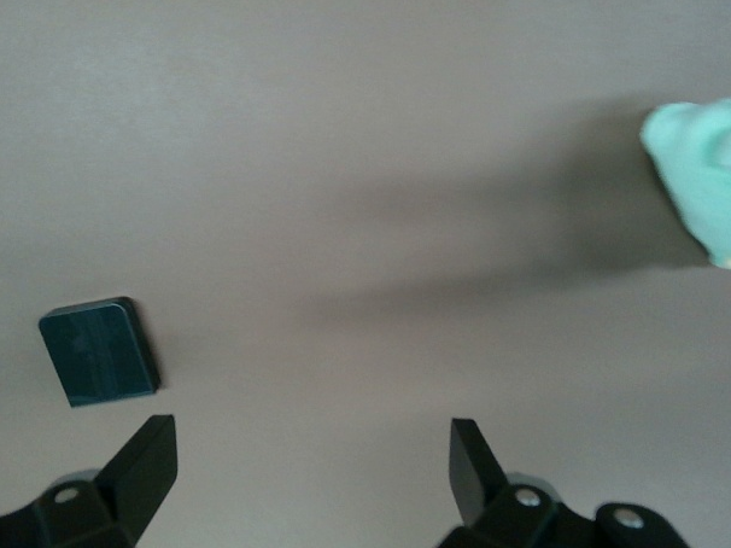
remaining end effector advance to the phone: 205 mm
lateral correction for the phone: 185 mm left
